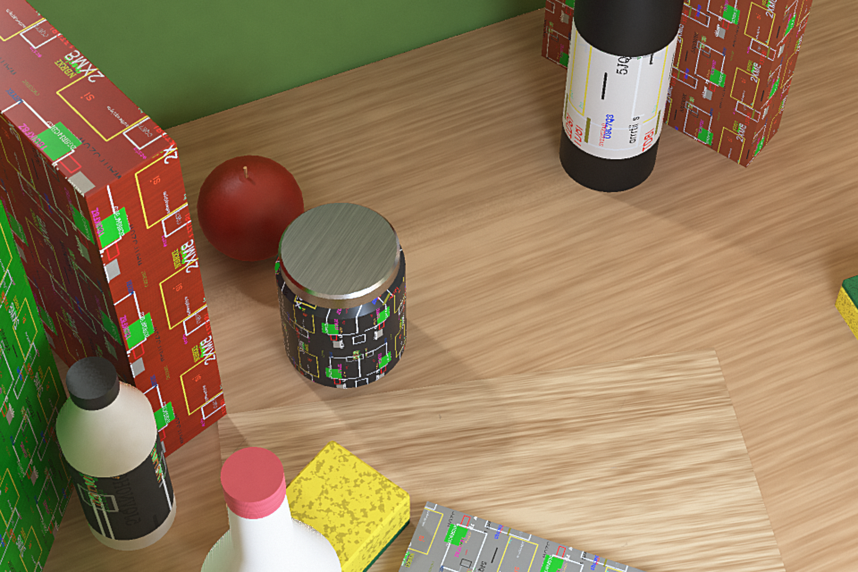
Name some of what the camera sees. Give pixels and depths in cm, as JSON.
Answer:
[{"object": "jar", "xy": [341, 295], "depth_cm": 106.8}]

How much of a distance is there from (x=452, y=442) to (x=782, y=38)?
1.227 feet

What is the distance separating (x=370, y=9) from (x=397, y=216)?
0.176 meters

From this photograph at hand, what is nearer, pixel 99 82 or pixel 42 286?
pixel 99 82

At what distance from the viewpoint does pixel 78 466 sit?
100.0 centimetres

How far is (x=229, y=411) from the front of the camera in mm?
1146

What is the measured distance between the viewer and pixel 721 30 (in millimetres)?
1192

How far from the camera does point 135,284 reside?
0.967m

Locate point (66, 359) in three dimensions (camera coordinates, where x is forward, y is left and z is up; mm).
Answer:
(1156, 257, -52)

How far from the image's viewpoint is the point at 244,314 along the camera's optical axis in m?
1.195

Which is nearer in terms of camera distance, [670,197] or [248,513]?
[248,513]

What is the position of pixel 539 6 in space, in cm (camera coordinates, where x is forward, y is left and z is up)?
(138.2, -9.4, 23.7)

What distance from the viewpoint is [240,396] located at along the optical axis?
1.154m

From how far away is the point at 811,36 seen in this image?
1362mm

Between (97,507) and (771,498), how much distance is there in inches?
17.69

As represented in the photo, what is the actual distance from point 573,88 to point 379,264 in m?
0.224

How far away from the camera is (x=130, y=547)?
1079 millimetres

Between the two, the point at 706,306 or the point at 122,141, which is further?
the point at 706,306
